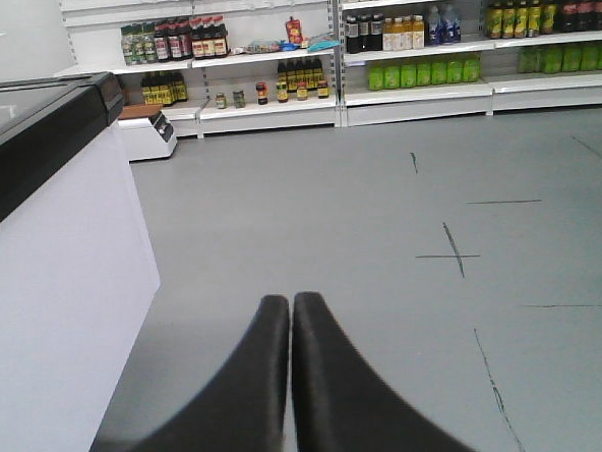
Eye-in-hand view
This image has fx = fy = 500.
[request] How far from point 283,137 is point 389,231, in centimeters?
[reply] about 137.9 cm
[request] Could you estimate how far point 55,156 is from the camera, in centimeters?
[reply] about 76.1 cm
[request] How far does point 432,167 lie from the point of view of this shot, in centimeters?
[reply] about 254.8 cm
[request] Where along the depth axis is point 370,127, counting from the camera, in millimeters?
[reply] about 3179 mm
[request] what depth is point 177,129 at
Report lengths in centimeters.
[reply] about 332.7 cm
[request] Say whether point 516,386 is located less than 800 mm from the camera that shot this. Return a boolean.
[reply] false
